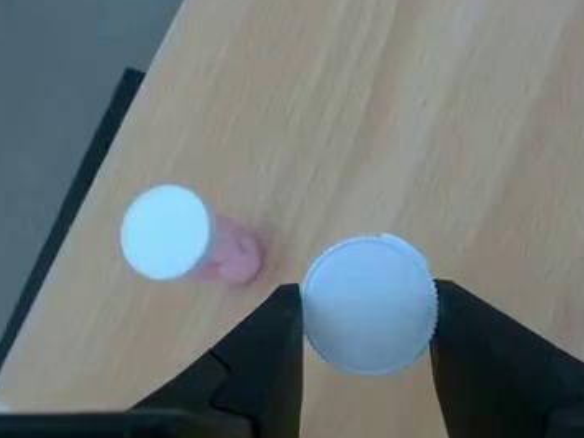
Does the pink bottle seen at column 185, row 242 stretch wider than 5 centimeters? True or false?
false

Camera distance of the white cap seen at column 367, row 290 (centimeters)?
It's 10.2 centimeters away.

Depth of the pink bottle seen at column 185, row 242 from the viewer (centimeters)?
I'd estimate 14.3 centimeters.

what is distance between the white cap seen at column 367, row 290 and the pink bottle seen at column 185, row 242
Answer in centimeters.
Approximately 6.1 centimeters.

